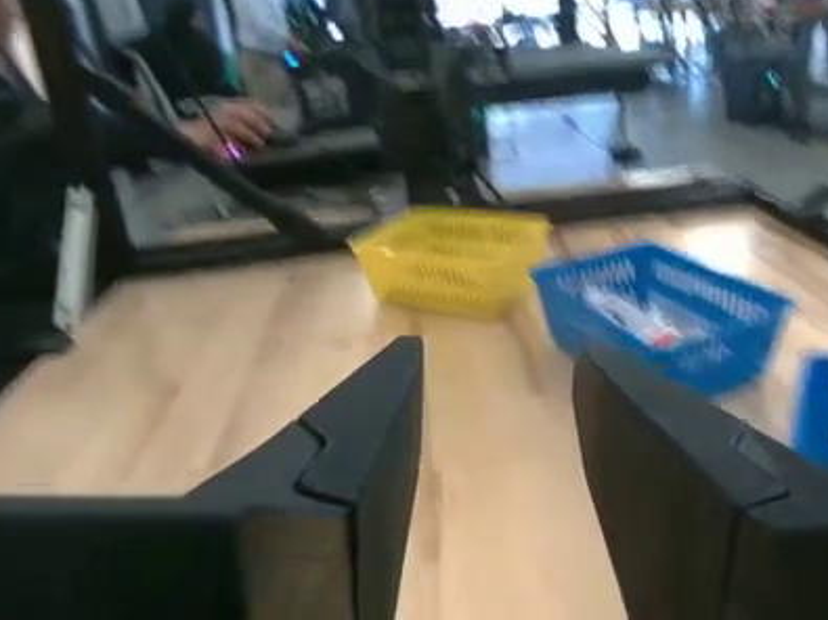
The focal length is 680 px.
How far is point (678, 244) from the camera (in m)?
0.685
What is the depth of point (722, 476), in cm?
6.3
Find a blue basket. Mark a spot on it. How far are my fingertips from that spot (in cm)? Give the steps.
Where the fingertips would meet: pixel (513, 363), depth ≈ 10.9 cm
Blue basket: pixel (715, 306), depth ≈ 48.0 cm
Forward = object depth - fingertip depth = 48.0 - 10.9 = 37.1 cm
Right of the fingertips ≈ 17.9 cm
Down from the fingertips ≈ 2.3 cm
Straight-line distance = √(forward² + right² + down²) = √(37.1² + 17.9² + 2.3²) = 41.3 cm
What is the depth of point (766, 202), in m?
0.744
